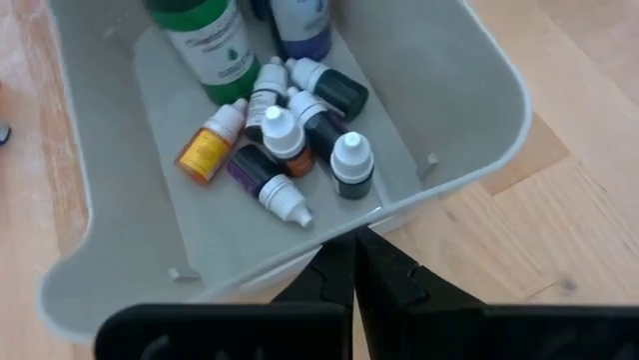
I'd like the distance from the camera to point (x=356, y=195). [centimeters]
15.4
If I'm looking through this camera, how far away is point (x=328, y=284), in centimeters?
6.5
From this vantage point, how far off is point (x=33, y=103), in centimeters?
19.8
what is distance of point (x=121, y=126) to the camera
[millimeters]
155
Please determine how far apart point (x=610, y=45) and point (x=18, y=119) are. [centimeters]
35.3
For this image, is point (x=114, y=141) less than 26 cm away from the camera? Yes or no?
Yes
